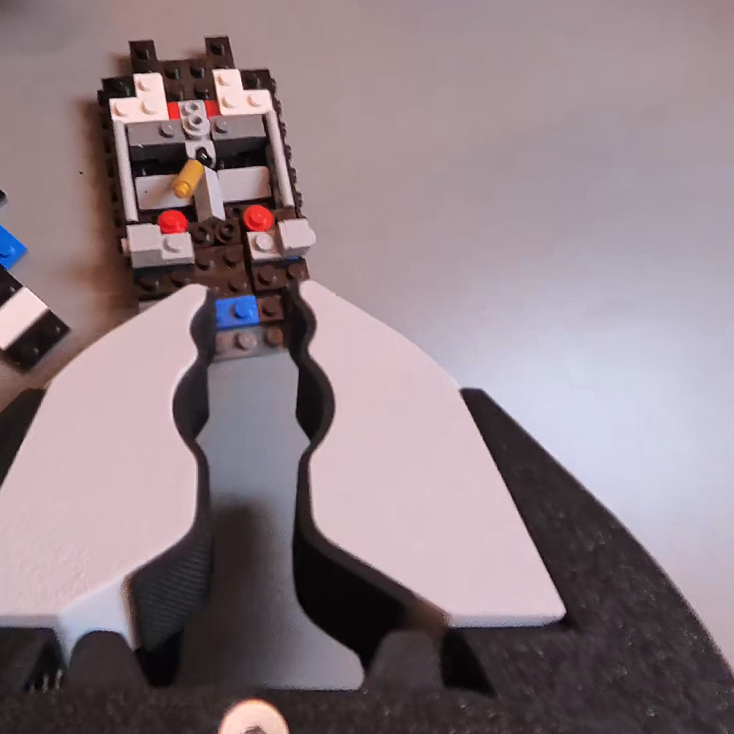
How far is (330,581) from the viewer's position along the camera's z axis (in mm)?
73

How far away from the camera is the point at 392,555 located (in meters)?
0.07

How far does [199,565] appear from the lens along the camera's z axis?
7.4 cm

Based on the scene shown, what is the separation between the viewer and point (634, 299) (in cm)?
21.0

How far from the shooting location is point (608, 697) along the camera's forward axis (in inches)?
2.52

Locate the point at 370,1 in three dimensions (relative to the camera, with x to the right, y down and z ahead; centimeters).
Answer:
(-0.1, -13.2, 20.7)

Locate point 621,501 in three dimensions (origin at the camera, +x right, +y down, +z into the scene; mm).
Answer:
(69, 38, 191)

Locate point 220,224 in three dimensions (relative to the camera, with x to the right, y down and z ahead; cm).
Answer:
(-4.3, -4.1, 16.1)

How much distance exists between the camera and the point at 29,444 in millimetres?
77

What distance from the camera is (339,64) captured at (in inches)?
7.74

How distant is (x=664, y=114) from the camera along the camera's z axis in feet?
0.77

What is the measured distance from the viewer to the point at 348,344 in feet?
0.35
